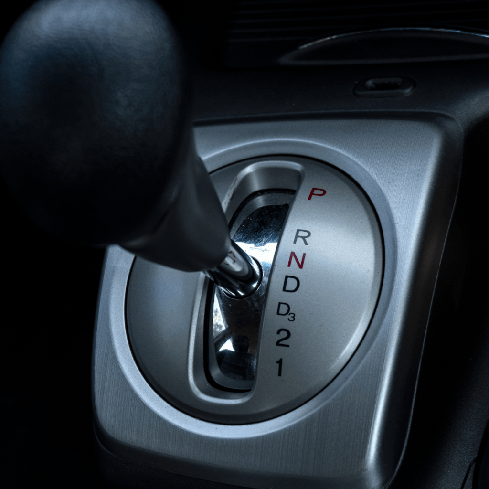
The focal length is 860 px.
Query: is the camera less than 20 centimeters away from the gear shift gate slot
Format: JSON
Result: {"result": false}
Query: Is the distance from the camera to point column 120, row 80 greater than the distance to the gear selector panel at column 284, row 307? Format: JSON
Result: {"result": false}
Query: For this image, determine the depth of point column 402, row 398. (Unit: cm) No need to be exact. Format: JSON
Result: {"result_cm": 33}
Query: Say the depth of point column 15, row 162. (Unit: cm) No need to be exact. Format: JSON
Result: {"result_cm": 25}
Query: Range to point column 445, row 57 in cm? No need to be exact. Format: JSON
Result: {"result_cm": 39}
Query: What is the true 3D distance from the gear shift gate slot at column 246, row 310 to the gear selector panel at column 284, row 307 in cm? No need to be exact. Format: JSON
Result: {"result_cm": 3}
